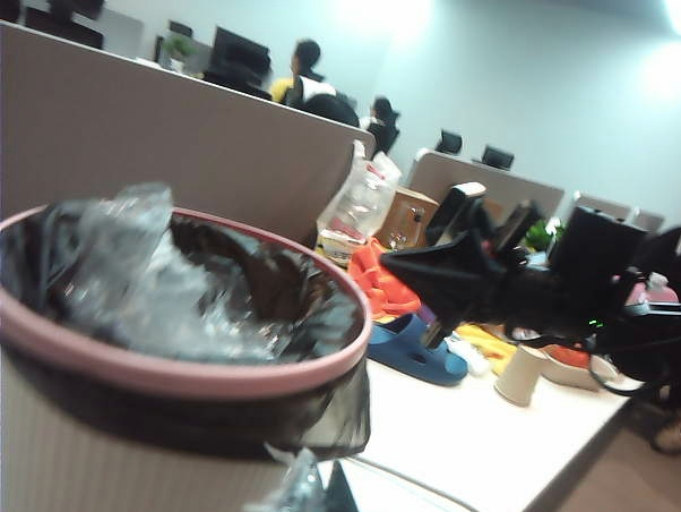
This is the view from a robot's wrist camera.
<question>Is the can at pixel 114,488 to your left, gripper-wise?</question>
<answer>Yes.</answer>
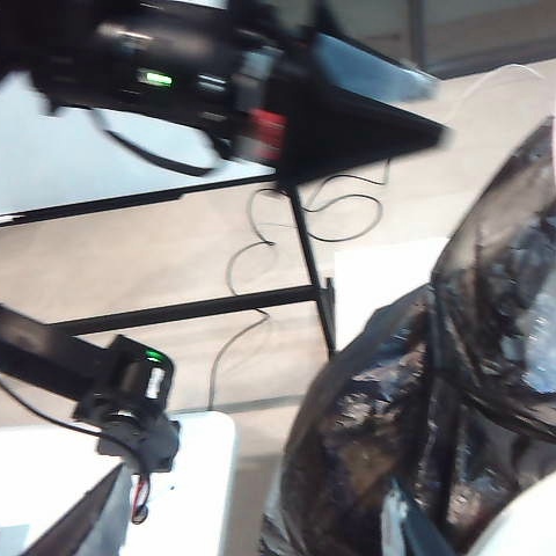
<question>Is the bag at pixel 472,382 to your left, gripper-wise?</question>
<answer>No.</answer>
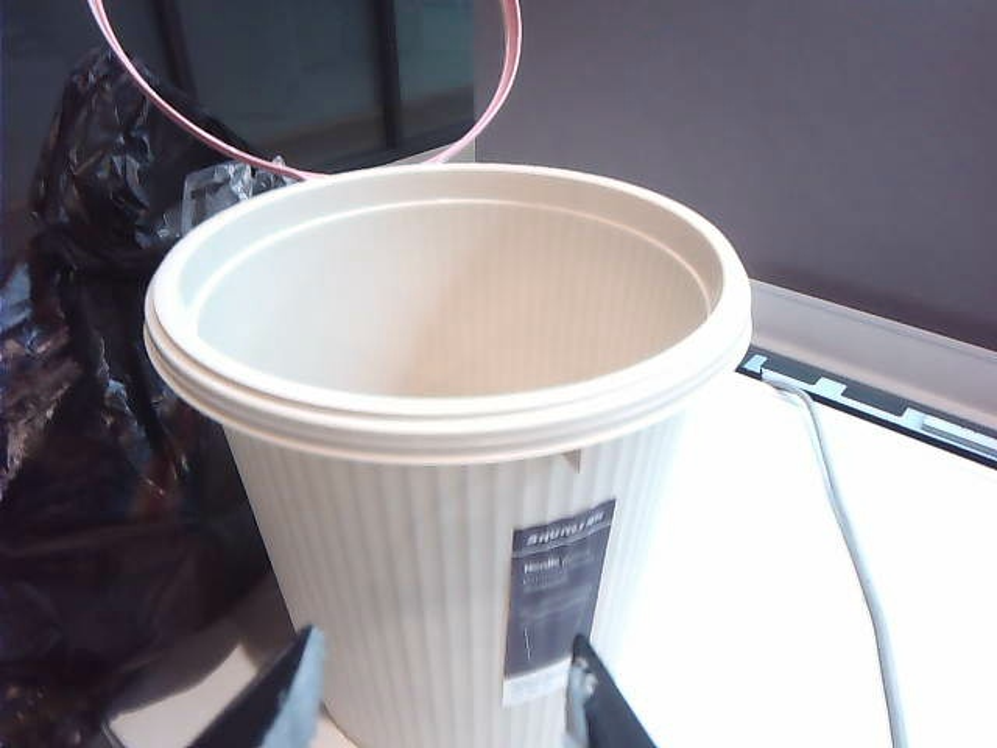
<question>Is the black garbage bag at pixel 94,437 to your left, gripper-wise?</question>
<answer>Yes.</answer>
